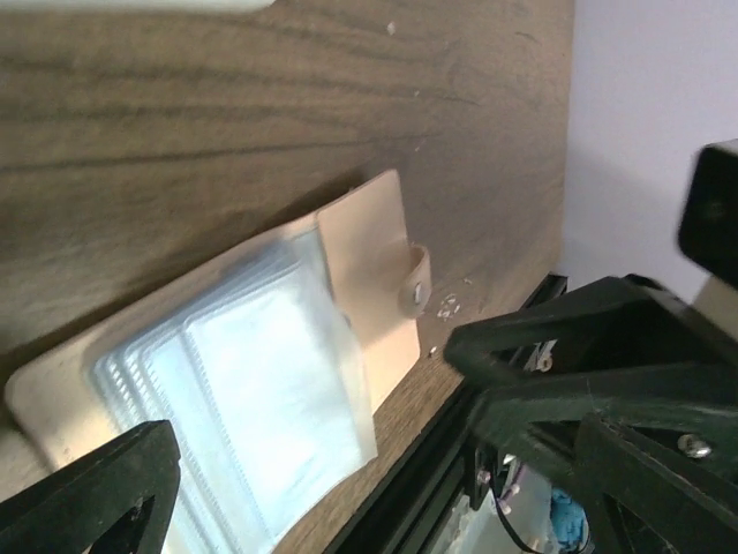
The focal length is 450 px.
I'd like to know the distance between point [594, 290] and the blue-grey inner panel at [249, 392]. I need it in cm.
That's roughly 13.2 centimeters.

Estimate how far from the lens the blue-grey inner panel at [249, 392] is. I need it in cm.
I'd estimate 13.6 centimeters.

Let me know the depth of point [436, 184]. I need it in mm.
Roughly 263 millimeters.

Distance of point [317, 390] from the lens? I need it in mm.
Point [317, 390] sits about 159 millimeters away.

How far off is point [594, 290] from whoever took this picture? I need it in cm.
Close to 17.4 centimeters.

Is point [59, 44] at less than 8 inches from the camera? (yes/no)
Yes.

